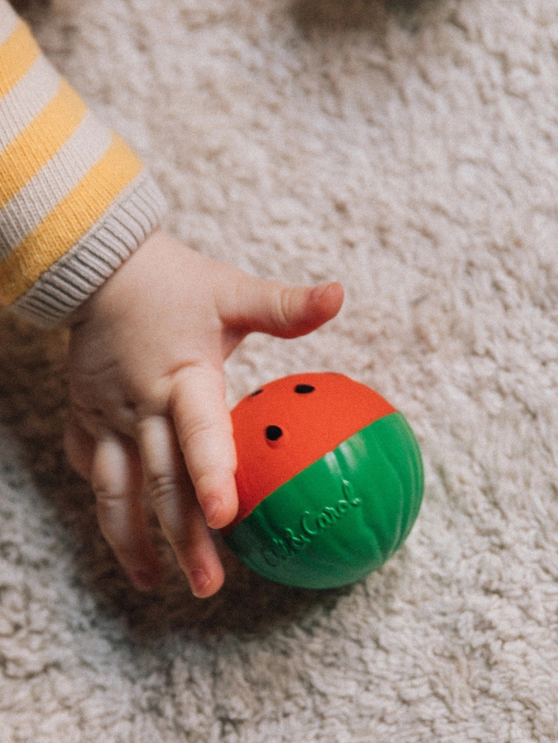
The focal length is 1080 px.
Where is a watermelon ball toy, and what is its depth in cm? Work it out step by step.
Location: (322, 480)
Edges: (315, 587), (328, 373)
Span in the image = sqrt((328 - 315)^2 + (587 - 373)^2) = 214 px
Physical span: about 6.0 cm
Depth = focal length * physical span / span in the image = 1080 * 6.0 / 214 = 30.3 cm
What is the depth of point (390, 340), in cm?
36.9
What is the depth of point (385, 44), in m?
0.380
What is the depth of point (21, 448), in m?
0.365
